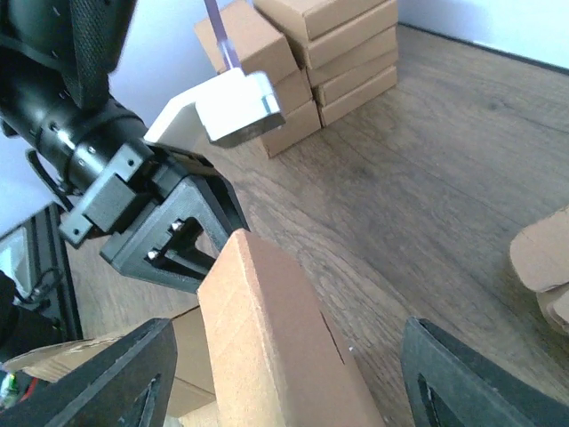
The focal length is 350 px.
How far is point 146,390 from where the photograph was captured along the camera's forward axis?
0.077 metres

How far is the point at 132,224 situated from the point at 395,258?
0.281 metres

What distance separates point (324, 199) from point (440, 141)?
16.8 cm

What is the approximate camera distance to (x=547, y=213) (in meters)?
0.351

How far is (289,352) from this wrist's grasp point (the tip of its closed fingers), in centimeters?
4.4

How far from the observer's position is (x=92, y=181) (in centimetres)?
19.3

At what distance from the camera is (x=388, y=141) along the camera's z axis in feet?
1.562

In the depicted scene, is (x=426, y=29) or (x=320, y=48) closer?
(x=320, y=48)

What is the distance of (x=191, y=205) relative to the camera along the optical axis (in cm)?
18.0

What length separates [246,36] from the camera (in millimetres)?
444

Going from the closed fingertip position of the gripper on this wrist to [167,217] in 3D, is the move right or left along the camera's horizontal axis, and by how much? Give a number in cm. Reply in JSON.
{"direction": "left", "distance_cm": 6.2}

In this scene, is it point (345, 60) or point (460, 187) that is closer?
point (460, 187)

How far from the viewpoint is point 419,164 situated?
43.8 centimetres

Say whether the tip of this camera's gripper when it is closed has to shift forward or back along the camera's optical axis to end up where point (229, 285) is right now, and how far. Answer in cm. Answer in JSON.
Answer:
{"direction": "forward", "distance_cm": 6.1}

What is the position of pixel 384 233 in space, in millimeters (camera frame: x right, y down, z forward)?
(116, 23, 397)

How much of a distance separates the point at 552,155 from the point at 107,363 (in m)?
0.475

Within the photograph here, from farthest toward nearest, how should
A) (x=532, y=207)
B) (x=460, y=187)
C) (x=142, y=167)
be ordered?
1. (x=460, y=187)
2. (x=532, y=207)
3. (x=142, y=167)

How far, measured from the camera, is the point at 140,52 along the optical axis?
0.593 m

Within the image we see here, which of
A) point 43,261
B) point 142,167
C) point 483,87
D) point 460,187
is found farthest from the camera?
point 43,261

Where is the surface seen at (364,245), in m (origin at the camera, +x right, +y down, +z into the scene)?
(0.094, 0.036, 0.397)

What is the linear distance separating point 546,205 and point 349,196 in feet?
0.681

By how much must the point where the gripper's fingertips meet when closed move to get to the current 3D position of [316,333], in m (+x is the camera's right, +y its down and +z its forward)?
(0.014, 0.022, 0.069)

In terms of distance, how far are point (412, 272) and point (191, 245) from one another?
238 millimetres

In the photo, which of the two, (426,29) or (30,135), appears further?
(426,29)

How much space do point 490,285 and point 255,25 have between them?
41.4 centimetres

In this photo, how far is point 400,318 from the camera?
338 mm

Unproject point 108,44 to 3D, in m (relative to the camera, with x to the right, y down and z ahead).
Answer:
(-0.090, -0.088, 0.179)
